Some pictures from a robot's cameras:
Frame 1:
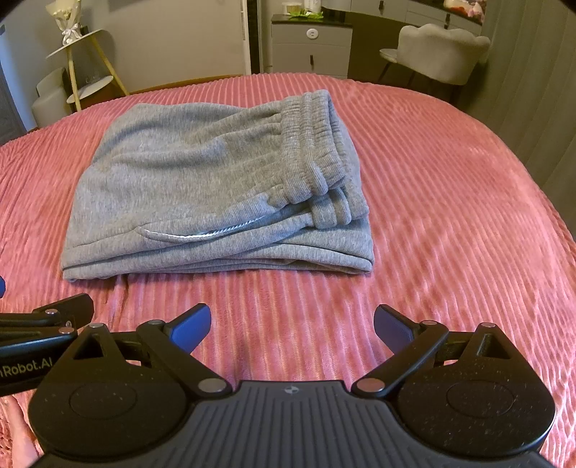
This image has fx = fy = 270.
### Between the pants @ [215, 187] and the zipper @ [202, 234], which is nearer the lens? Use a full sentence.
Looking at the zipper @ [202, 234] and the pants @ [215, 187], what sits nearer the lens is the zipper.

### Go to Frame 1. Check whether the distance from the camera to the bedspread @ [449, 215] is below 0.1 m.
No

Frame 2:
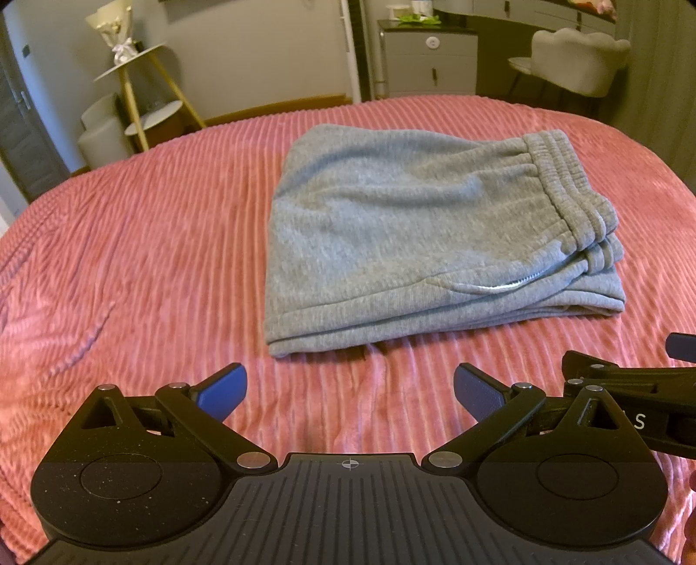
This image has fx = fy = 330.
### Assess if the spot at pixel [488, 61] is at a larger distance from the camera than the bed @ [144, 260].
Yes

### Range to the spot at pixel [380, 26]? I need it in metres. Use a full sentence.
The range from the camera to the spot at pixel [380, 26] is 1.14 m.

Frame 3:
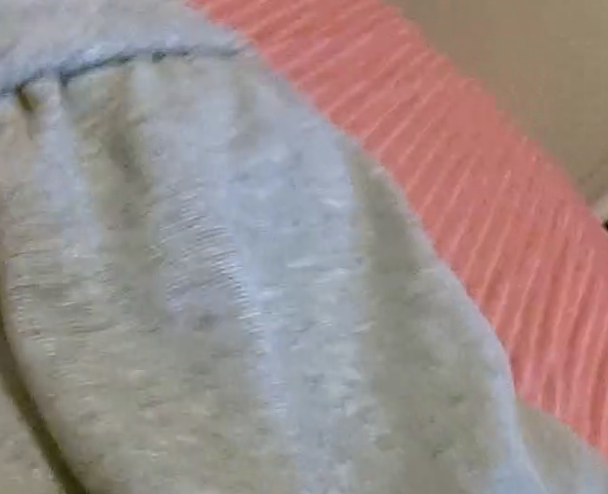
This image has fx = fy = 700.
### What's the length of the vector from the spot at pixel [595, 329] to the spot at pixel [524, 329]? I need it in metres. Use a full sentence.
distance from the spot at pixel [595, 329] to the spot at pixel [524, 329] is roughly 0.08 m

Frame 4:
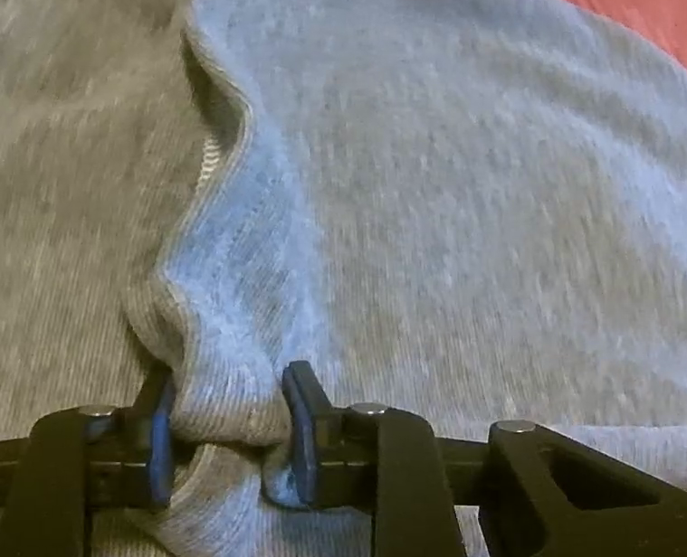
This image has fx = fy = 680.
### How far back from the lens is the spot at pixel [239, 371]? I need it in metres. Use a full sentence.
The distance from the camera to the spot at pixel [239, 371] is 0.13 m.

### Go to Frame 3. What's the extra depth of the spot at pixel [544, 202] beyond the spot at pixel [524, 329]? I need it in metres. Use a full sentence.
Depth-wise, the spot at pixel [544, 202] exceeds the spot at pixel [524, 329] by 0.12 m.

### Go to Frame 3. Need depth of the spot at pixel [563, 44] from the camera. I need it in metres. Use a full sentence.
The spot at pixel [563, 44] has a depth from the camera of 1.75 m.

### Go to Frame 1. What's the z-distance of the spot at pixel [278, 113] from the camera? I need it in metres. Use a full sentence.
Measured from the camera, the spot at pixel [278, 113] is 0.27 m away.

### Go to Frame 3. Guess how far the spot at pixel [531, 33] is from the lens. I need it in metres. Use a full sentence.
From the lens, the spot at pixel [531, 33] is about 1.78 m away.

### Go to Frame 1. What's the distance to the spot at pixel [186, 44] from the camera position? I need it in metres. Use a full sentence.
The spot at pixel [186, 44] has a depth from the camera of 1.37 m.

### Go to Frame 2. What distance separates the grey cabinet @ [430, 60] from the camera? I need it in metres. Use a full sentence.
From where the picture was taken, the grey cabinet @ [430, 60] is about 1.17 m away.

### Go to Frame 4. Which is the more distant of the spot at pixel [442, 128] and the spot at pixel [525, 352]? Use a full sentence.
Depth comparison of the spot at pixel [442, 128] and the spot at pixel [525, 352]: the farther is the spot at pixel [442, 128].

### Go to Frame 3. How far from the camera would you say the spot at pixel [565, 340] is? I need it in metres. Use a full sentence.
The camera sees the spot at pixel [565, 340] at a depth of 0.37 m.

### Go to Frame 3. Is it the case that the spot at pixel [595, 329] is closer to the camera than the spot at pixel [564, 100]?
Yes

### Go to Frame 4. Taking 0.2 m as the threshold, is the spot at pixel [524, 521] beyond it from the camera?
No

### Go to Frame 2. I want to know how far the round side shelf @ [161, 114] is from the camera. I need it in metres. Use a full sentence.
Judging by eye, the round side shelf @ [161, 114] is 1.48 m from the camera.

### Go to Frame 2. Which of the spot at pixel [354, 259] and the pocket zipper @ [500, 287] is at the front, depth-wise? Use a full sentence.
Comparing the spot at pixel [354, 259] with the pocket zipper @ [500, 287], the nearer to the camera is the pocket zipper @ [500, 287].

